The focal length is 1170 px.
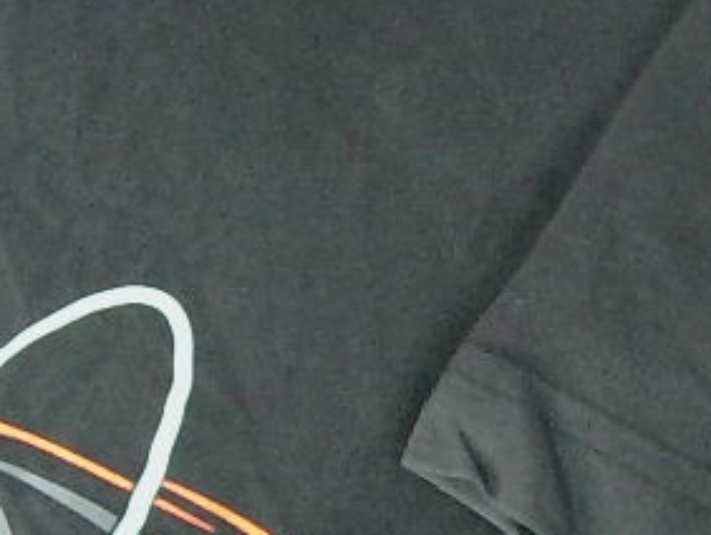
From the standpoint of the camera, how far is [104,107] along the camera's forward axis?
0.805ft

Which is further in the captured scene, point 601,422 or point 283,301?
point 283,301

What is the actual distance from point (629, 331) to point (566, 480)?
0.029 metres

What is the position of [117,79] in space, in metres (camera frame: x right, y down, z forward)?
(-0.050, -0.040, 0.246)

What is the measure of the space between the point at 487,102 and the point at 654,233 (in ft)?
0.137

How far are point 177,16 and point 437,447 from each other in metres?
0.106

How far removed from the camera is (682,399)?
0.672ft

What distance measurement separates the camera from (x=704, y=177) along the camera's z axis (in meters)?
0.216

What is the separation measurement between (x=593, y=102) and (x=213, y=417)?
0.094 meters

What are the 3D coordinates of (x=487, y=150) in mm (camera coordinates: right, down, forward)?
(25, -22, 229)

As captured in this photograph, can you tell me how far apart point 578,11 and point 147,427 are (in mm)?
116

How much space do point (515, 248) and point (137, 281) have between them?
0.075 m

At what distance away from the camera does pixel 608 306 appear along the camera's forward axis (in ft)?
0.697

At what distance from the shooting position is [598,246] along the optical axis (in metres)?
0.216

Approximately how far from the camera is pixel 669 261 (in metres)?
0.213

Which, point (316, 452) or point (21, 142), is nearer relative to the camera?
point (316, 452)

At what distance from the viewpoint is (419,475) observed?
0.215 metres

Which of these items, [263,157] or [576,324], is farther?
[263,157]

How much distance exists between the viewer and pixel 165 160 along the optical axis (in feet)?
0.788

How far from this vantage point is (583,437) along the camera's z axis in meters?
0.206

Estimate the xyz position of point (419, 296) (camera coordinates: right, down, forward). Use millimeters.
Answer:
(12, 6, 224)
